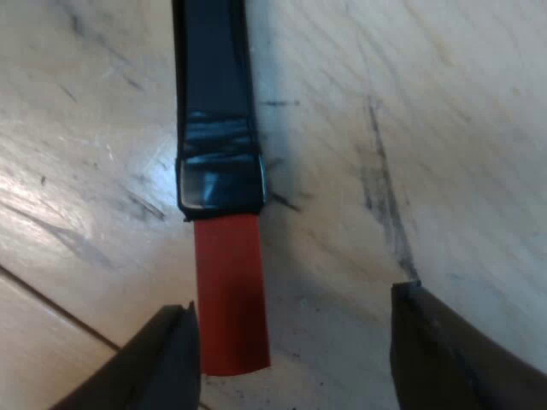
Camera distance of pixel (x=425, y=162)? about 18.1 cm
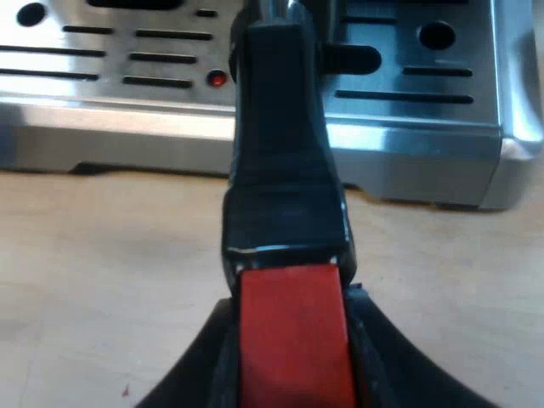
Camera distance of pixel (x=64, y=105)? about 26.7 cm
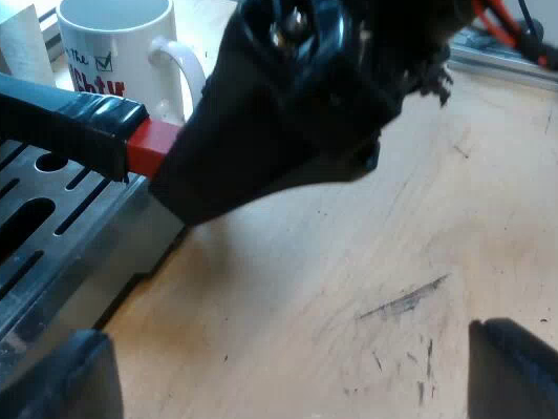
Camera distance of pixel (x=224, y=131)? about 20.7 cm
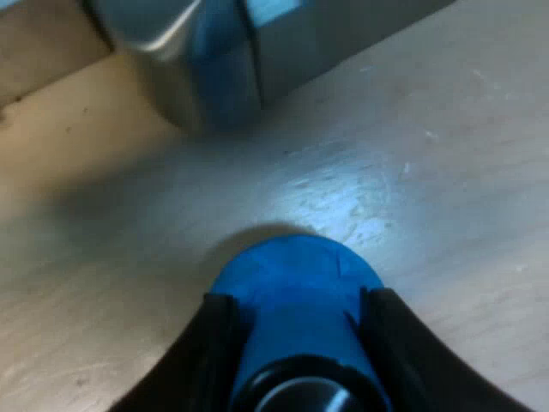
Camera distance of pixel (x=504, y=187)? about 16.0 cm
